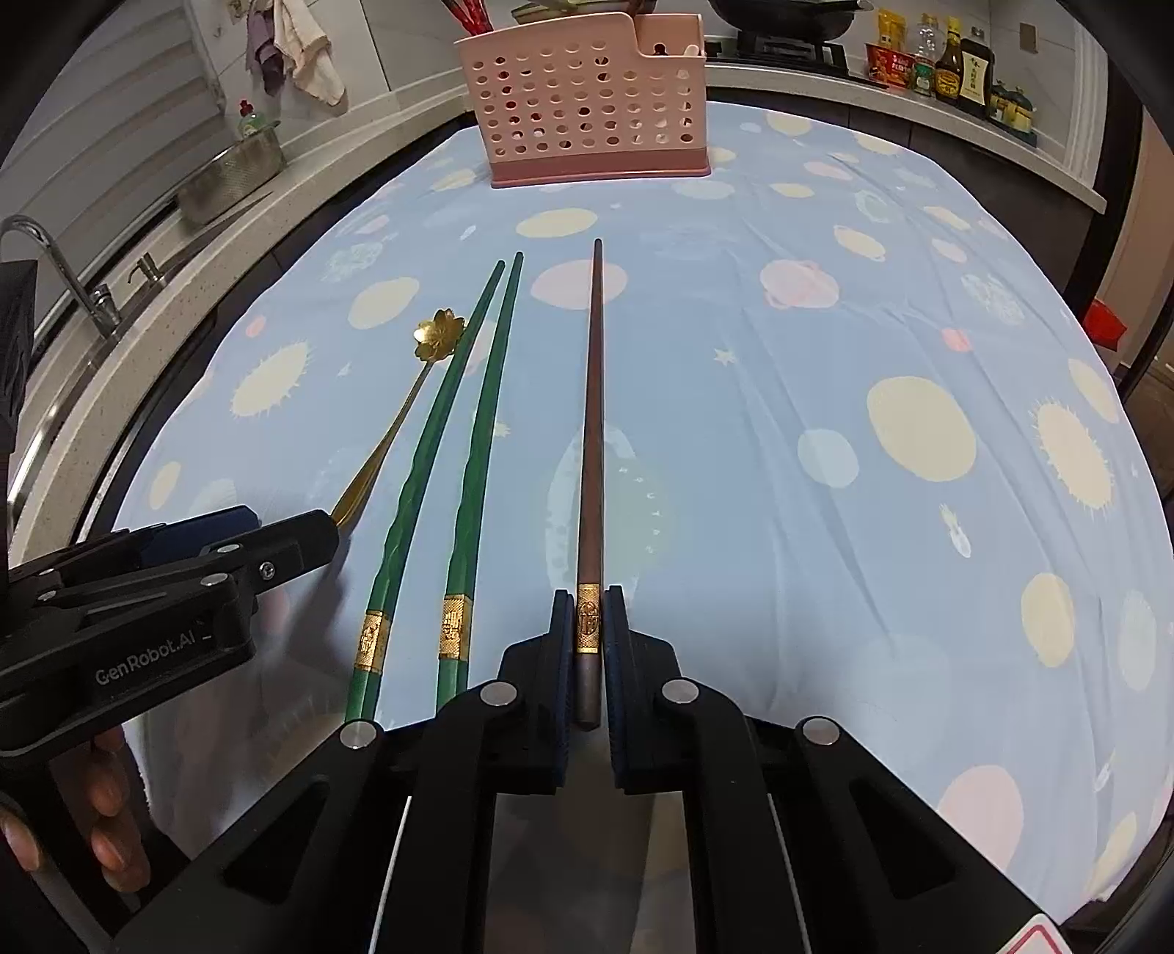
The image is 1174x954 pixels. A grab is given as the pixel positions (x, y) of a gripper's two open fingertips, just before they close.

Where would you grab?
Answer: [[407, 367], [474, 307]]

